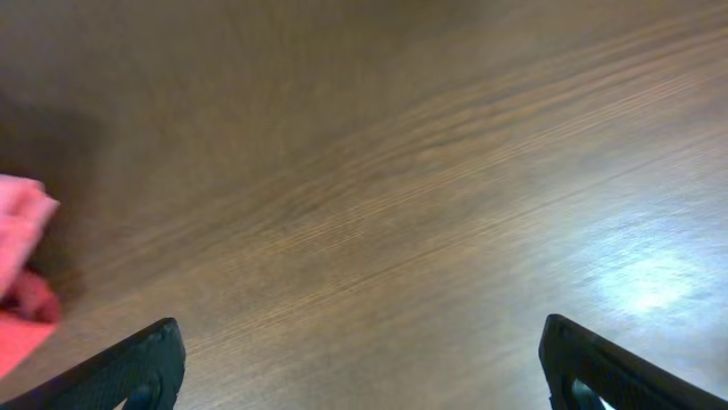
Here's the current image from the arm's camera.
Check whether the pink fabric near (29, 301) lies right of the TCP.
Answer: No
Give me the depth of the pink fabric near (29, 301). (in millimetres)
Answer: 232 mm
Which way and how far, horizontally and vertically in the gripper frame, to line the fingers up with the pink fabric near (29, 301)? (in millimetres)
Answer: Left 212 mm, then down 84 mm
